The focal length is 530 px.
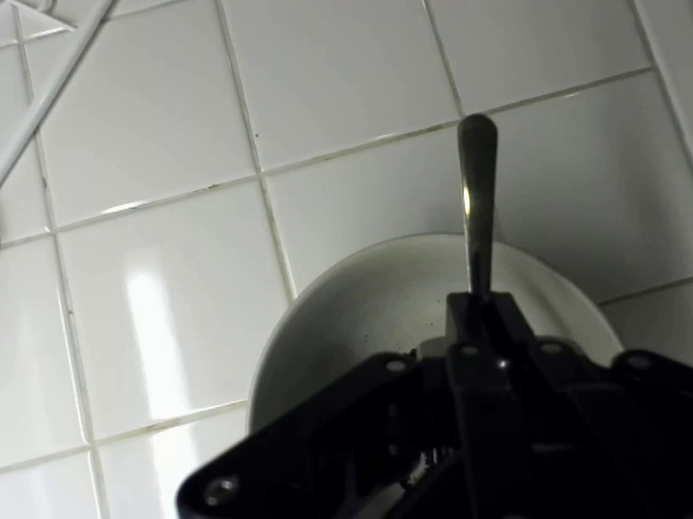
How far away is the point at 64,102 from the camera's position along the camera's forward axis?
11.99 inches

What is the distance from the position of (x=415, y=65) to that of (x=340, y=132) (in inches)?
2.16

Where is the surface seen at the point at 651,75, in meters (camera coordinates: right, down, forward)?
(0.160, -0.097, 0.268)

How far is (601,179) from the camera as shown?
0.859ft

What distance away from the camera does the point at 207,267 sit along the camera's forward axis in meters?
0.280

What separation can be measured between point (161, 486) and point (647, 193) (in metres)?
0.282

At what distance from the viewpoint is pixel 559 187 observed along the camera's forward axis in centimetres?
26.4

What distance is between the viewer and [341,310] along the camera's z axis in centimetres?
22.6

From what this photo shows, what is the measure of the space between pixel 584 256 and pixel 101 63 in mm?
280

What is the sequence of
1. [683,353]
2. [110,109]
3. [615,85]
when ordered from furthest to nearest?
[110,109] → [615,85] → [683,353]

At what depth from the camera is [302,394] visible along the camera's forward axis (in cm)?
22.9

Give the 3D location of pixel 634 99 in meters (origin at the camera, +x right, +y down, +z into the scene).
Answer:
(0.151, -0.084, 0.267)

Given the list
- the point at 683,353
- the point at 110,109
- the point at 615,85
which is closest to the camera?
the point at 683,353

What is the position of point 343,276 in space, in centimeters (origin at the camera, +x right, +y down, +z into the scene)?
(-0.1, 0.7, 20.9)

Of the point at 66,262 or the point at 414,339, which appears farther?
the point at 66,262

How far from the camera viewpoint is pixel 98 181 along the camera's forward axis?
0.294 metres

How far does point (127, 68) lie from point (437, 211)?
0.620 feet

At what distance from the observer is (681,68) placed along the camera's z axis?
26.7 centimetres

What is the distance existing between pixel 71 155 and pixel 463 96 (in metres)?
0.213

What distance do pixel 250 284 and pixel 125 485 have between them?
0.114 meters

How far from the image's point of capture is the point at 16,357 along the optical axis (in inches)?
11.15
